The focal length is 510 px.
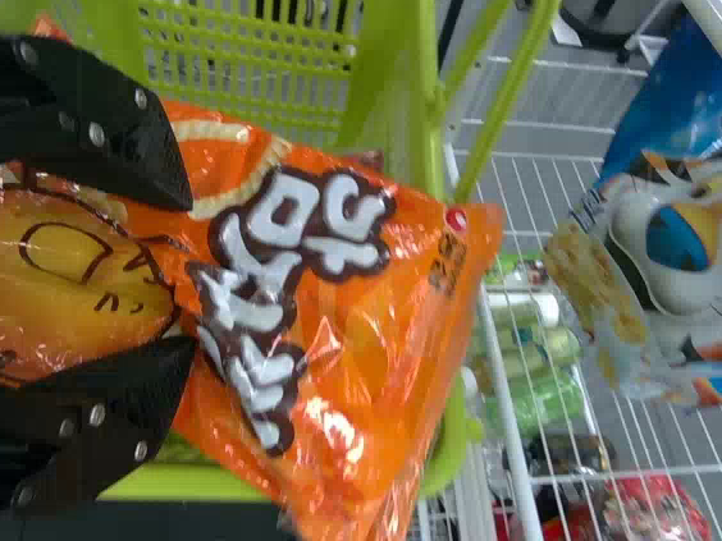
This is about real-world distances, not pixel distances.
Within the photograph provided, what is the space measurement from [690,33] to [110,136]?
396mm

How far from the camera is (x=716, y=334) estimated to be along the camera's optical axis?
1.078 feet

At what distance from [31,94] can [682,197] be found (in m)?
0.38

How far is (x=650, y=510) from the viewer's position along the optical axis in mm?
424

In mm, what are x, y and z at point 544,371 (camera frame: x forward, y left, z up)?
(662, -243, -134)

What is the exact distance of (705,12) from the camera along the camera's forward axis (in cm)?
20.3

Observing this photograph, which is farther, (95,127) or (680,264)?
(680,264)

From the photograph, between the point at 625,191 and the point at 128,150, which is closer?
the point at 128,150

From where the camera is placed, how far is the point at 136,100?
142 millimetres

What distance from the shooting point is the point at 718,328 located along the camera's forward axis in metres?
0.33

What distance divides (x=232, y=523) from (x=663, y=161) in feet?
1.87

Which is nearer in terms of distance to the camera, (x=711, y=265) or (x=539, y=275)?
(x=711, y=265)

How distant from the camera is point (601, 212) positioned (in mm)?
407

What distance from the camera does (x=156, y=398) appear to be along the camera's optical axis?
0.15m

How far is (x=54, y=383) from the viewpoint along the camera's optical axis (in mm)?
129

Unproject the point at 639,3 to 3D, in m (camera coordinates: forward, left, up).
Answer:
(2.030, -1.140, 1.100)

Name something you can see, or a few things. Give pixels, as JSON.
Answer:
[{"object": "orange snack bag", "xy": [339, 339]}]

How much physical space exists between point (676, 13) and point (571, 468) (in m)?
2.12
